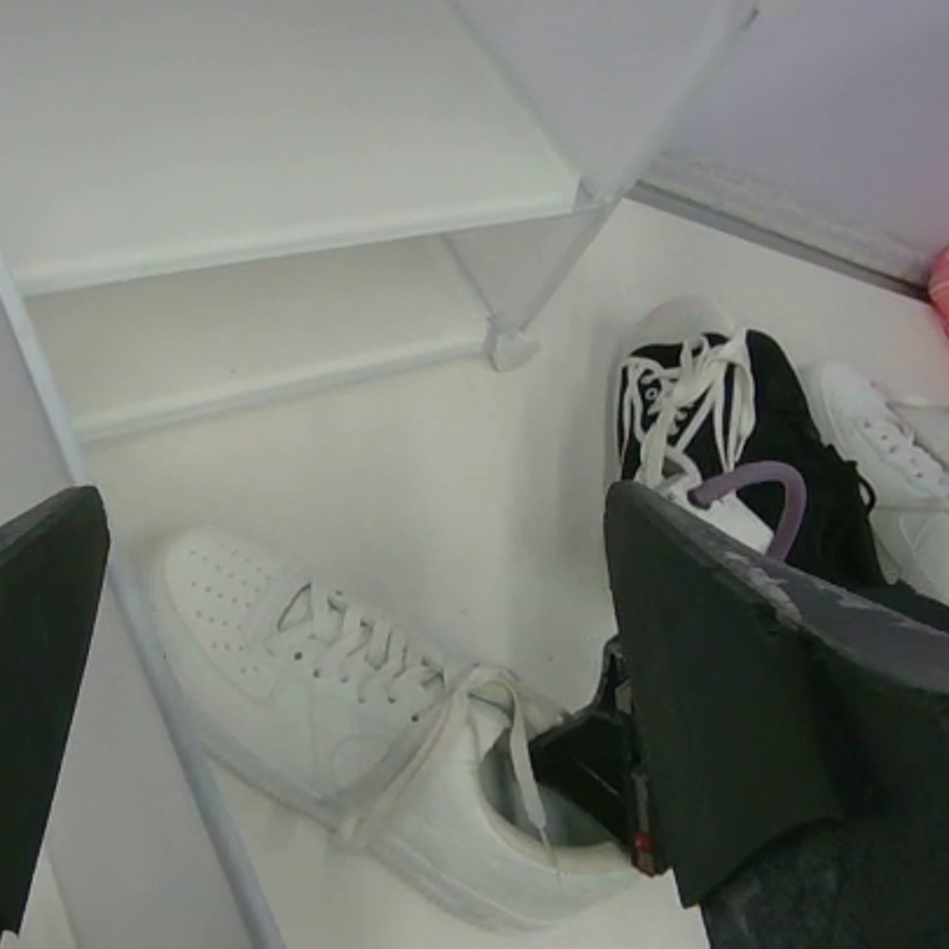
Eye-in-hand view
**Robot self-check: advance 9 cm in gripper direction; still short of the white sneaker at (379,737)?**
No

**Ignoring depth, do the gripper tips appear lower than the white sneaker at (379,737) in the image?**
No

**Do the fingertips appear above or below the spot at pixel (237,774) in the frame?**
Above

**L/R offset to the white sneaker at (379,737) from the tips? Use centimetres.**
1.0 cm to the right

